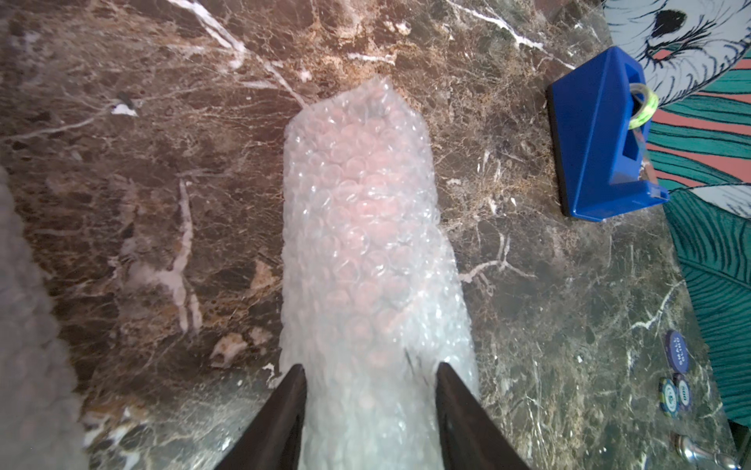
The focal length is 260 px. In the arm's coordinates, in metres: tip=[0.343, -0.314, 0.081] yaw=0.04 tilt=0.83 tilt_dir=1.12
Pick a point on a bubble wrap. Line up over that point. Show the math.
Bubble wrap: pixel (345, 188)
Spot straight below the gripper: (369, 377)
Offset right in the picture ~ -0.010 m
Offset up in the picture ~ 0.067 m
Picture right, in the arm's axes = (cos(yaw), sin(yaw)) = (cos(0.04), sin(0.04)) = (0.999, 0.040)
Picture up, in the arm's axes = (-sin(yaw), cos(yaw)) = (-0.040, 0.999)
Move = offset right * picture right + offset up * picture up = -0.010 * (0.999, 0.040) + 0.067 * (-0.040, 0.999) = (-0.013, 0.067) m
Goal = tip + move = (0.343, -0.314) + (-0.013, 0.067) = (0.330, -0.247) m
Length of the move = sqrt((-0.013)**2 + 0.067**2) = 0.068 m
Already lined up (within 0.02 m)? 0.068 >= 0.02, so no
